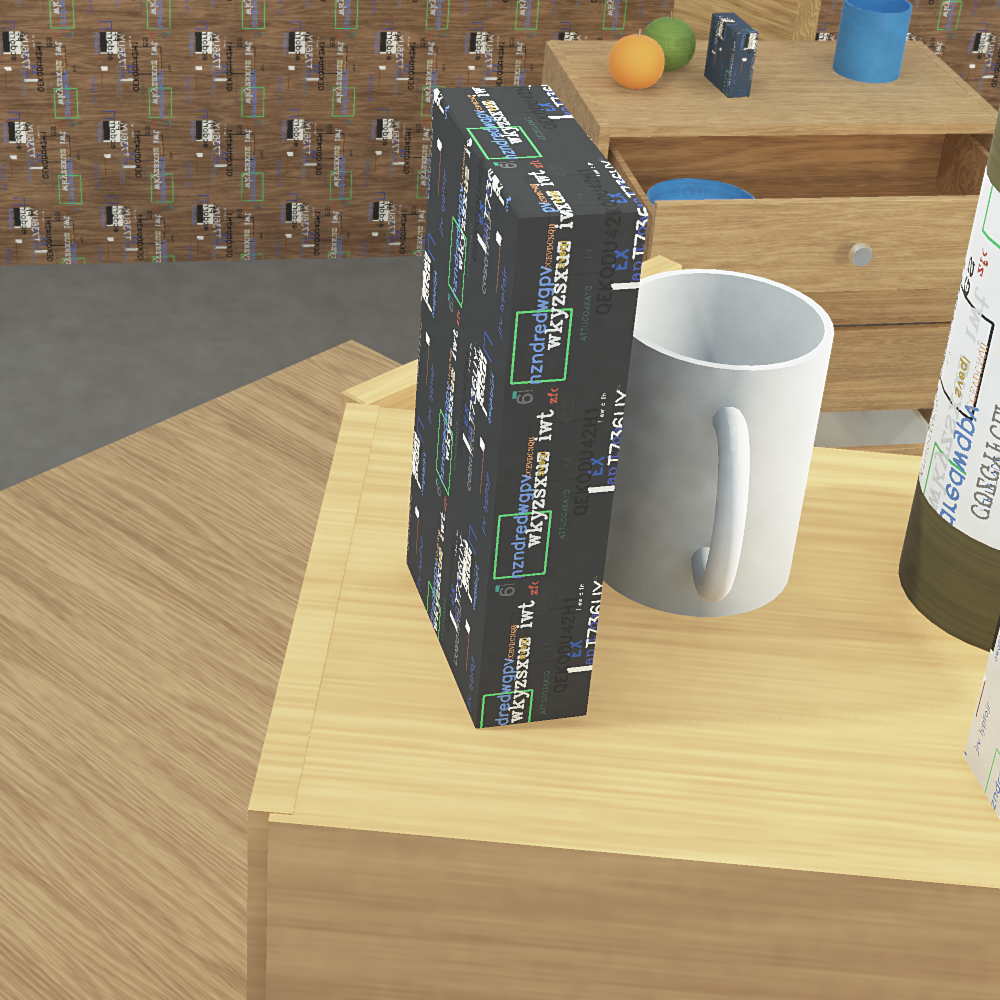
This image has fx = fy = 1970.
Q: Is the mug at column 713, row 436 nearer the camera than the box at column 519, row 395, or is it the reverse?
A: the box
Q: Is the spot at column 494, row 336 more than 30 in from where the picture was taken?
A: no
Q: How far back from the lens is the spot at column 397, row 433?
A: 30.2 in
Q: Which is farther away in this picture, the spot at column 253, row 346 or the spot at column 405, row 900?
A: the spot at column 253, row 346
Q: How far is the spot at column 967, row 747 from me, looking through this camera?
A: 24.4 in
Q: How far away from the viewer does the spot at column 912, row 79 sit?
A: 101.9 in
Q: Work out how far the box at column 519, row 395 is from the mug at column 713, row 436.
A: 4.2 in
